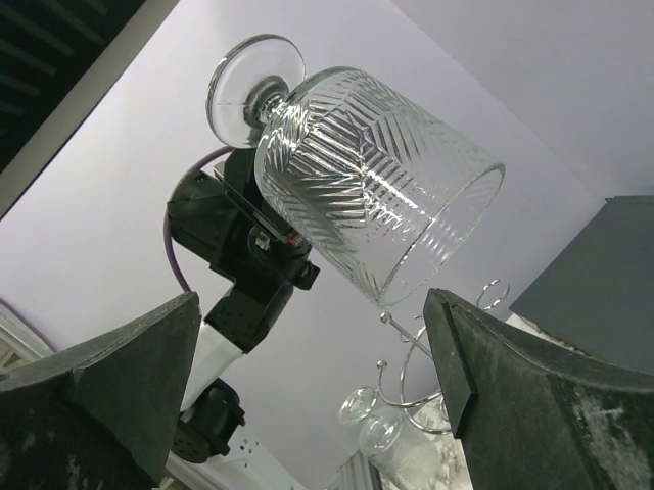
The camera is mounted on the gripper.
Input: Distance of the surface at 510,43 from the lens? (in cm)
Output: 65.2 cm
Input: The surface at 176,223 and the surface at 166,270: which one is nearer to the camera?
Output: the surface at 176,223
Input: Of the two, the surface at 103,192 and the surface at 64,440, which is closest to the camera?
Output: the surface at 64,440
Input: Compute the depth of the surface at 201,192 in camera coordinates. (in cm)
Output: 33.8 cm
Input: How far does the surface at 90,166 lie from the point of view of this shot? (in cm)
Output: 81.6 cm
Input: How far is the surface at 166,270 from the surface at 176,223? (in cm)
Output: 54.2 cm
